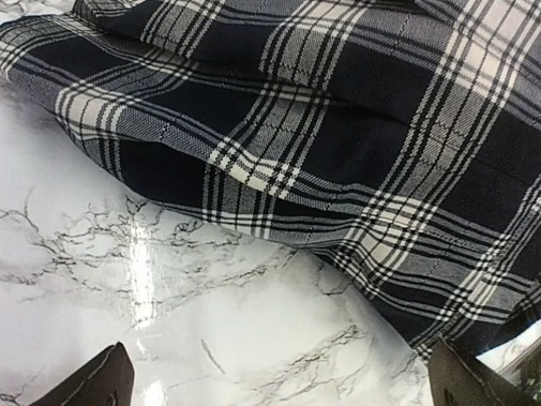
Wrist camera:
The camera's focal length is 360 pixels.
The sideways and vertical offset from the gripper's axis to the dark cloth located at (389, 107) is 5 cm to the right and 5 cm up.
The forward distance from the fingertips along the gripper's pointing direction to the dark cloth located at (389, 107) is 10 cm.
